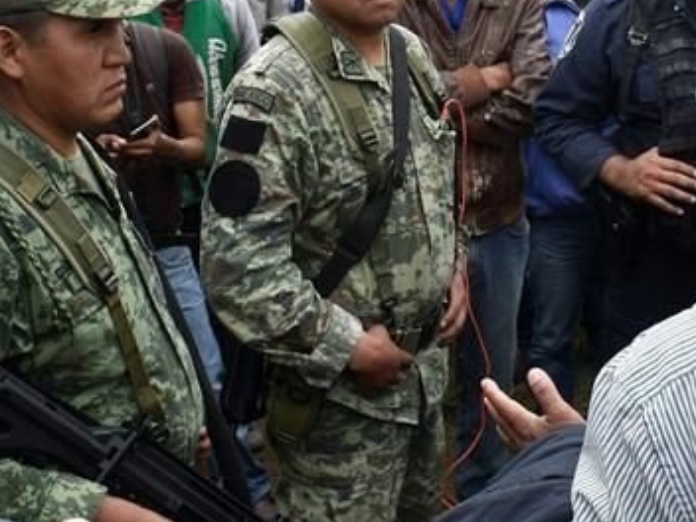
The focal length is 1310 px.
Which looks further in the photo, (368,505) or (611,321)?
(611,321)

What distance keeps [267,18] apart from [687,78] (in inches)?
99.6

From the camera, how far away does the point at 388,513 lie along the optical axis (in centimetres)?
350

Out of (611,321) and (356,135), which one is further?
(611,321)

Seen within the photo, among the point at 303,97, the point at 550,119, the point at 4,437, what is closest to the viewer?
the point at 4,437

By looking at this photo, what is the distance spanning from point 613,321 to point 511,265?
64 centimetres

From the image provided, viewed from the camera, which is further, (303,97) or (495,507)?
(303,97)

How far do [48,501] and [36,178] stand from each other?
24.8 inches

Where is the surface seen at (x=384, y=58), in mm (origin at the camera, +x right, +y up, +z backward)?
(100, 543, -3514)

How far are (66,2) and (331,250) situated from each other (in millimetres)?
956

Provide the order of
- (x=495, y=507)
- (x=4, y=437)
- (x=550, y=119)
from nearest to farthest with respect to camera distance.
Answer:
(x=495, y=507) → (x=4, y=437) → (x=550, y=119)

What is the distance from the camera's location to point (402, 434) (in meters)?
3.49

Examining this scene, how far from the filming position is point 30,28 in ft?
9.04

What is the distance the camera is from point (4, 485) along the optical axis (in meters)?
2.56

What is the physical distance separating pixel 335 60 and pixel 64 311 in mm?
1035

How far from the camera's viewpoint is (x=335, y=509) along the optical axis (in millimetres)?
3413

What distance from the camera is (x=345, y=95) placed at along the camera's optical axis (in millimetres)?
3315

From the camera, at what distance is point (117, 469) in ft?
8.74

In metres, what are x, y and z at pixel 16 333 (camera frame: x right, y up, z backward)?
(-0.64, -0.14, -2.64)

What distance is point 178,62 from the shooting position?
15.5 ft

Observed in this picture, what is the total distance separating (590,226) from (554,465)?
286 centimetres

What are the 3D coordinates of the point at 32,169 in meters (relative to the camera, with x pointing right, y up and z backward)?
(-0.62, 0.18, -2.70)

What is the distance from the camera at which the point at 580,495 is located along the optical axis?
1.75 meters
